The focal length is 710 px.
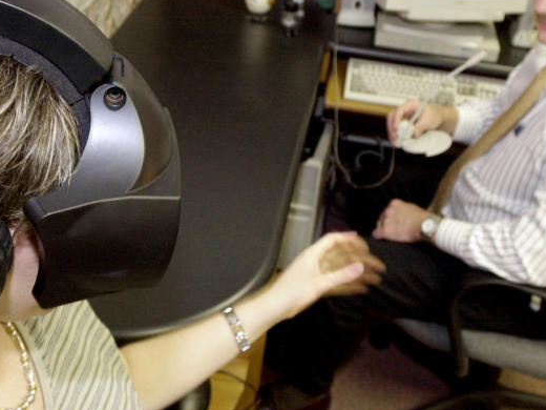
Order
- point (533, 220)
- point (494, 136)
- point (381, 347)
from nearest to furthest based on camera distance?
point (533, 220), point (494, 136), point (381, 347)

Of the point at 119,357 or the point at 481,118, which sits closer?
the point at 119,357

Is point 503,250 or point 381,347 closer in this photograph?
point 503,250

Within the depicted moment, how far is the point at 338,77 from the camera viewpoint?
2066 millimetres

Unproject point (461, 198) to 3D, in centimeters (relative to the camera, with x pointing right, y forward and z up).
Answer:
(45, 176, 2)

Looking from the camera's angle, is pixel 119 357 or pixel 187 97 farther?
pixel 187 97

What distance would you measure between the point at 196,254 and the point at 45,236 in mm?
640

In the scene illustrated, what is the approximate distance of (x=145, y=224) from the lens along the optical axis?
552 mm

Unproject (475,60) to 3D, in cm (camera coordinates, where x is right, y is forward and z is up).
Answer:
(55, 201, 40)

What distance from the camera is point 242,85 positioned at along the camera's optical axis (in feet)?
5.64

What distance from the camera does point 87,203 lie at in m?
0.52

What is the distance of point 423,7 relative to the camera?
2058mm

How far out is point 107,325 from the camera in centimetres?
101

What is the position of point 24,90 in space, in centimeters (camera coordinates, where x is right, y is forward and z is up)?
(-18, 49, 8)

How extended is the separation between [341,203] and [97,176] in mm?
2185

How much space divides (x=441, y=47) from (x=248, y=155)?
0.90 m

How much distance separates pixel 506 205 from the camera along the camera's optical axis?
1634 millimetres

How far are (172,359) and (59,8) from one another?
0.61m

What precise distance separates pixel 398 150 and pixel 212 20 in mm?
881

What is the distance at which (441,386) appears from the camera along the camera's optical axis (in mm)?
2103

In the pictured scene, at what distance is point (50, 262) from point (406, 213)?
1.30 meters

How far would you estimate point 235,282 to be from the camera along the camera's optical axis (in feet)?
3.63

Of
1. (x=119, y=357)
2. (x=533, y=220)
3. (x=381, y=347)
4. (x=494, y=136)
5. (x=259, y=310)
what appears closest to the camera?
(x=119, y=357)
